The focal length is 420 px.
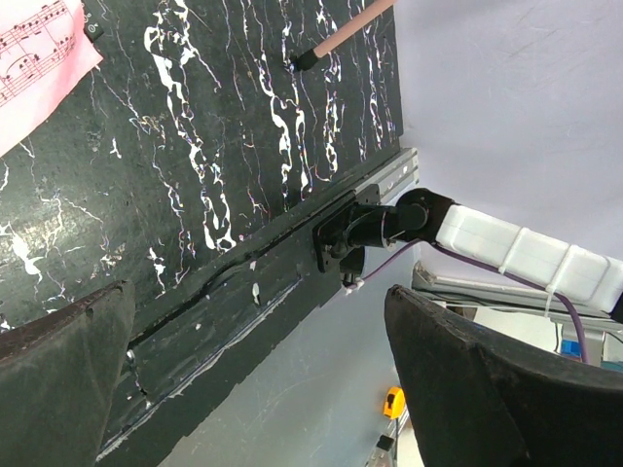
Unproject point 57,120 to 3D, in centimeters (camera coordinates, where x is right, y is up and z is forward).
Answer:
(-17.6, 7.9, 27.3)

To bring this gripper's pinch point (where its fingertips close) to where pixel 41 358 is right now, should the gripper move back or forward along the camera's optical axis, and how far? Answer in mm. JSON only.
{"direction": "back", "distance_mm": 66}

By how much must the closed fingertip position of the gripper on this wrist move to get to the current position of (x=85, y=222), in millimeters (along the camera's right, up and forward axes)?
(-149, 28, 148)

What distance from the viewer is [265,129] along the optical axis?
0.467 metres

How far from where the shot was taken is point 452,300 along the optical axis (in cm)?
91.1

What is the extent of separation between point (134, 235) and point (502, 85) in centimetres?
65.6

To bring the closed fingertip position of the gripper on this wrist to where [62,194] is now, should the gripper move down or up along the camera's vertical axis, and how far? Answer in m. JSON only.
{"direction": "up", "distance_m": 0.047}

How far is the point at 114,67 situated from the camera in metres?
0.306

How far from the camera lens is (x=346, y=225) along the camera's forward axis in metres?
0.611

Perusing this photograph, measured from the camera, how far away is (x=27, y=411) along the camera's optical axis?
7.6 cm

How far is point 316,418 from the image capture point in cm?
62.1

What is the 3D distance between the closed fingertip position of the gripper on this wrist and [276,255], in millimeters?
362

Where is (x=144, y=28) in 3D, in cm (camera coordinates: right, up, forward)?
(-13.5, 16.6, 32.6)

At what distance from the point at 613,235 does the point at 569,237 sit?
0.061 meters

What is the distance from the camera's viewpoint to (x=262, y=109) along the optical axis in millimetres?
460

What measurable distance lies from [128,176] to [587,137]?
703 mm

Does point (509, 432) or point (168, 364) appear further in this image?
point (168, 364)

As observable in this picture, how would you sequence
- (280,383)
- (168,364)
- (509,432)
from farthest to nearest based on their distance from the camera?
(280,383)
(168,364)
(509,432)

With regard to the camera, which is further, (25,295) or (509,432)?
(25,295)

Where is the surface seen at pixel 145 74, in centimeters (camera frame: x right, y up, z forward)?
(-13.5, 13.0, 33.0)

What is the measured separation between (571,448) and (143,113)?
34.5cm

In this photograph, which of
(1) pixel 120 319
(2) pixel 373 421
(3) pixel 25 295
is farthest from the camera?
(2) pixel 373 421

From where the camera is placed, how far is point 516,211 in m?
0.818

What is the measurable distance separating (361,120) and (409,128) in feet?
0.706

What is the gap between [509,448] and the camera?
0.078 meters

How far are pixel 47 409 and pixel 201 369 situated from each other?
0.345 metres

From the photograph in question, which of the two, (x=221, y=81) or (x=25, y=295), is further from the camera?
(x=221, y=81)
